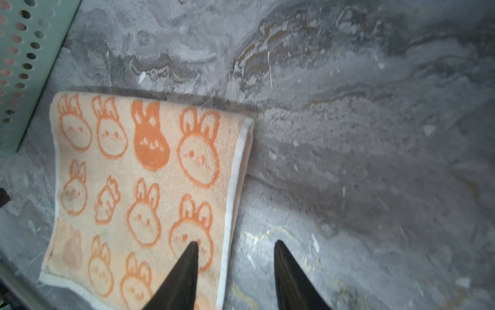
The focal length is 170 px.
Query: Which way, left or right, should the mint-green basket at 35,22 be dragged across the image to reach the bunny towel at 152,160?
Result: Right.
Query: On screen, is the bunny towel at 152,160 positioned down or up compared with the mint-green basket at 35,22?
Result: Down.
